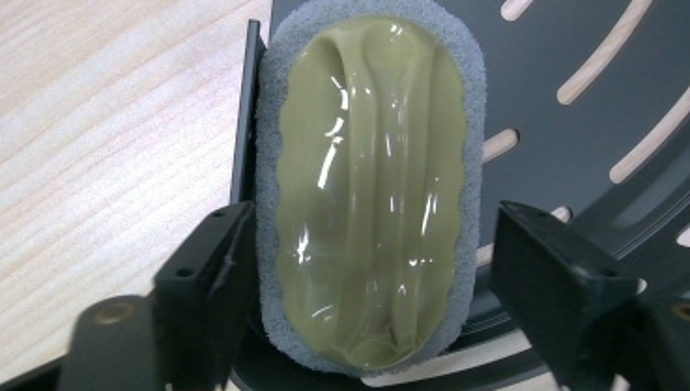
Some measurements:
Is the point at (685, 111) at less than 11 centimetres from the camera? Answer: No
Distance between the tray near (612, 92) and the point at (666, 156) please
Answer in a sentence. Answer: As the crow flies, the tray near (612, 92) to the point at (666, 156) is 3.6 centimetres.
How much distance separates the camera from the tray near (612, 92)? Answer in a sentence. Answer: Relative to the camera, the tray near (612, 92) sits at a depth of 16.8 centimetres.
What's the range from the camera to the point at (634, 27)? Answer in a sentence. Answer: Seen from the camera, the point at (634, 27) lies at a depth of 16.6 centimetres.
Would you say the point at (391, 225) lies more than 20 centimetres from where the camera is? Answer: No
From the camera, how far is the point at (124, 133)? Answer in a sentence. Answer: The estimated depth of the point at (124, 133) from the camera is 15.8 centimetres.
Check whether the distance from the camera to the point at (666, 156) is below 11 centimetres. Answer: No
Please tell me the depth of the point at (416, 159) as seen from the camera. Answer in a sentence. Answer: The camera is separated from the point at (416, 159) by 10.1 centimetres.
